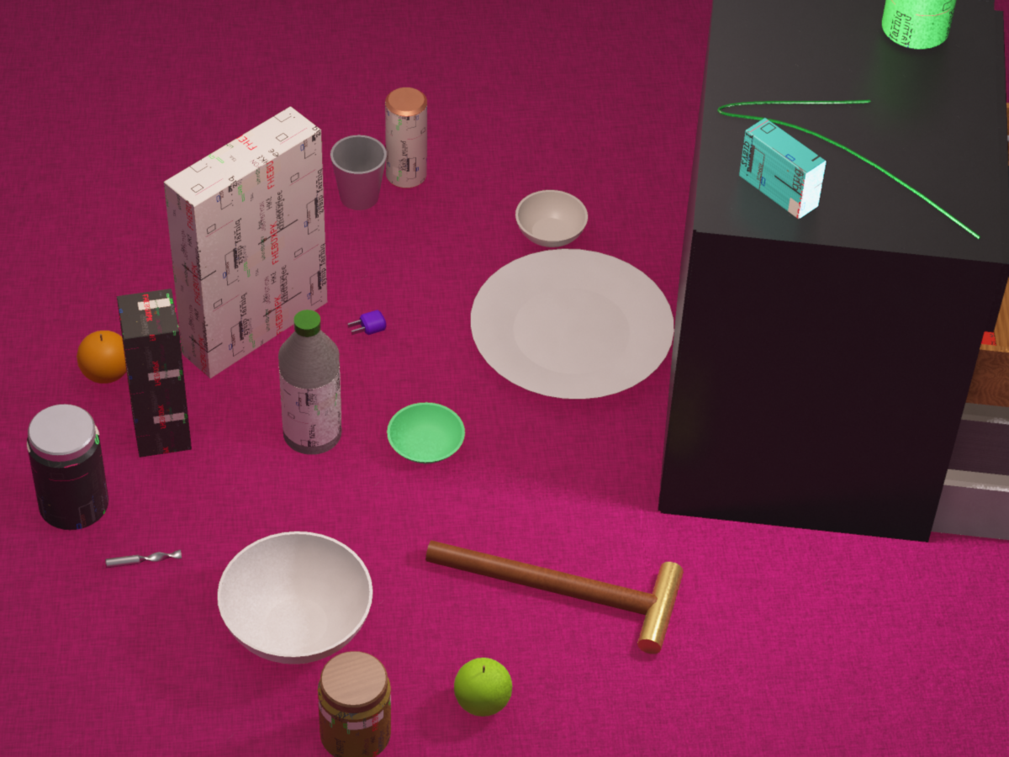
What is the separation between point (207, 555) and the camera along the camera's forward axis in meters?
2.719

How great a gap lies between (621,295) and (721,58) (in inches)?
18.26

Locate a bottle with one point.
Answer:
(310, 387)

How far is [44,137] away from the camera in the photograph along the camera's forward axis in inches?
124.51

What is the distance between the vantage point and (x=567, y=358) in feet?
9.604

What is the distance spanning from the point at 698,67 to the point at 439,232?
47.8cm

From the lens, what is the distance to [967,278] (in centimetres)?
243.9

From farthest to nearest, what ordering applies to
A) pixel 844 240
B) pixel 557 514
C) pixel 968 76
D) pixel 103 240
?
pixel 103 240 > pixel 557 514 > pixel 968 76 > pixel 844 240

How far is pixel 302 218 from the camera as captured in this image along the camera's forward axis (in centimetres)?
283.9

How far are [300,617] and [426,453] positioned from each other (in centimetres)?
27.4

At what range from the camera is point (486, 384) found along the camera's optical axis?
9.518ft

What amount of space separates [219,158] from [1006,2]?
126.7 centimetres

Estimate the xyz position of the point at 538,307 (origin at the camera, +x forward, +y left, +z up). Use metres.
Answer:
(2.982, -0.042, 0.088)

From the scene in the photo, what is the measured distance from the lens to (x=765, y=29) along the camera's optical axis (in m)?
2.643

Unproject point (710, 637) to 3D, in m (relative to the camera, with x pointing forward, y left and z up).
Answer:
(2.666, -0.228, -0.286)

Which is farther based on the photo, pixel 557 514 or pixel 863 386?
pixel 557 514

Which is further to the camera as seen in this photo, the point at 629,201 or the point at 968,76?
the point at 629,201

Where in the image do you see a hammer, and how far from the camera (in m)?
[575, 586], 2.677 m

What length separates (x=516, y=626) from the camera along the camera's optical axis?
8.752ft
